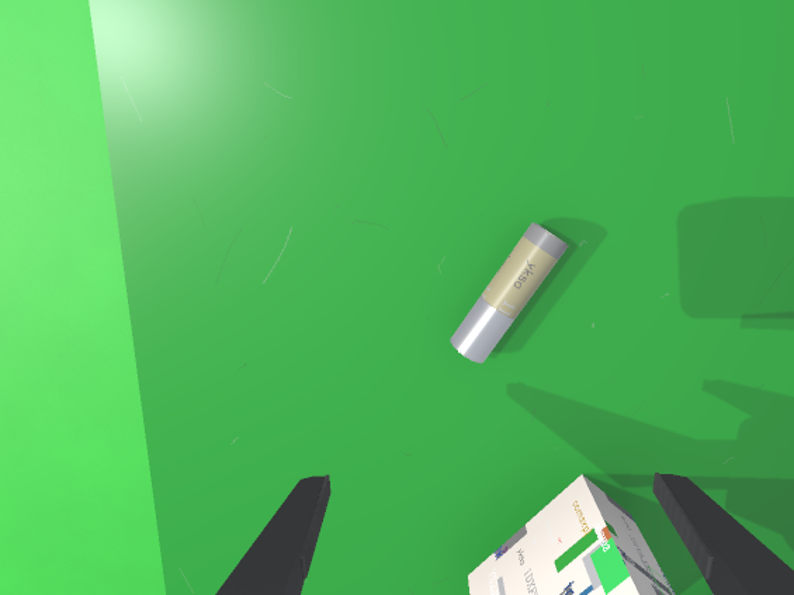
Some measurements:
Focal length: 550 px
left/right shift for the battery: right 1.3 cm
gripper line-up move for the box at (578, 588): right 3.7 cm, down 7.5 cm
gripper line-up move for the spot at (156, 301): left 11.2 cm, up 0.8 cm
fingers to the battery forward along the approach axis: 8.2 cm
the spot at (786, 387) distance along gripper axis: 9.7 cm
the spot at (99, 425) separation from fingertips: 17.6 cm
